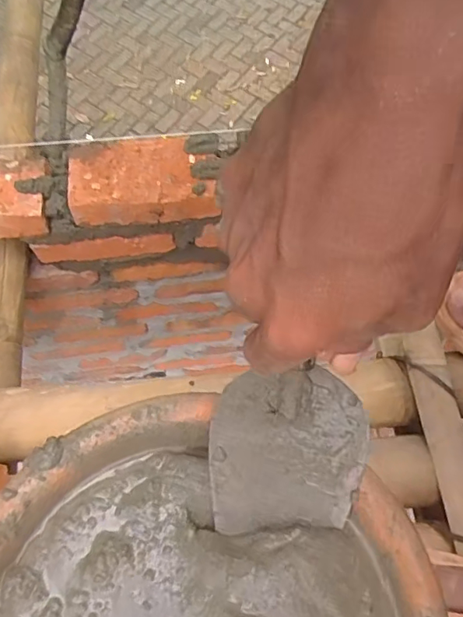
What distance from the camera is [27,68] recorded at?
68.9 cm

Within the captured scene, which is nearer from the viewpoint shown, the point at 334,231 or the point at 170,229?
the point at 334,231

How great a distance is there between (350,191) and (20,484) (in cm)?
23.7

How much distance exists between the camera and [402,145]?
0.494ft

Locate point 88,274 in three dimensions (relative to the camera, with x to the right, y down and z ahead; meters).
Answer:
(-0.177, -0.042, 0.650)

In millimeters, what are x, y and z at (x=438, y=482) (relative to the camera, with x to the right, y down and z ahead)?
(174, 146, 443)

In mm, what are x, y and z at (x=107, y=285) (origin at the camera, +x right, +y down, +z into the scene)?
(-161, -30, 684)

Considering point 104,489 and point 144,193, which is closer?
point 104,489

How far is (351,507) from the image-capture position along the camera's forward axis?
11.85 inches

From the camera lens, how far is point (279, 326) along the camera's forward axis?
0.194m

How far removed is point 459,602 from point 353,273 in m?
0.317

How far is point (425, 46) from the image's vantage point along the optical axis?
0.140 m

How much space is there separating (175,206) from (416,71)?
0.413m

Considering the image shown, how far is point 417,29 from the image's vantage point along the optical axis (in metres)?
0.140

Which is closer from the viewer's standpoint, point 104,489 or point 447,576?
point 104,489

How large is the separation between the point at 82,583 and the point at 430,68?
0.288 meters

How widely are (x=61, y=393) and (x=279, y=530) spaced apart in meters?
0.244

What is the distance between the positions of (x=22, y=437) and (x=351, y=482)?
11.06 inches

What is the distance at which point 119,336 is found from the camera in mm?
840

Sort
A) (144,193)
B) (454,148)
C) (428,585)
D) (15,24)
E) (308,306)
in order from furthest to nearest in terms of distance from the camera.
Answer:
1. (15,24)
2. (144,193)
3. (428,585)
4. (308,306)
5. (454,148)

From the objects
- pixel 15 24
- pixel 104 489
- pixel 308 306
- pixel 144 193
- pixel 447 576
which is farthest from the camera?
pixel 15 24

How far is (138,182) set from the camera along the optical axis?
1.750 feet

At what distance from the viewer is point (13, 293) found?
1.887ft
